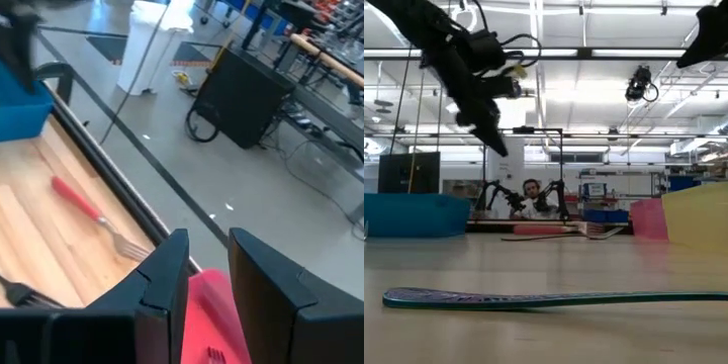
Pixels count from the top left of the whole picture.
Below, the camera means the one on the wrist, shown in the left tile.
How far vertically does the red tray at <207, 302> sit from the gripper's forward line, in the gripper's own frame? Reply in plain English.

Go 236 mm down.

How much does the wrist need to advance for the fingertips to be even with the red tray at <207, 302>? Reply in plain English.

Looks like 246 mm.

